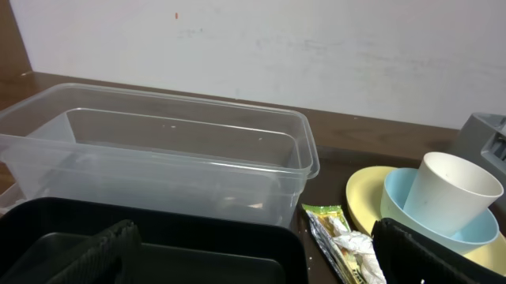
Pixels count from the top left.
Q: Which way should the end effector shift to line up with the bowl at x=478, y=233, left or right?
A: right
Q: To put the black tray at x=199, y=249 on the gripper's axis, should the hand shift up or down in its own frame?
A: down
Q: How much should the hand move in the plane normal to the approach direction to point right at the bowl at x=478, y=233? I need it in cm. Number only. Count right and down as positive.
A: [24.1, 13.6]
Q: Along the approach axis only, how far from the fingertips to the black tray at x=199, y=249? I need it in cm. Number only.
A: 11.7
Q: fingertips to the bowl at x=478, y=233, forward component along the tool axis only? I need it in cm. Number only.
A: 13.2
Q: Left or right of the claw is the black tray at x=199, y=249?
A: left
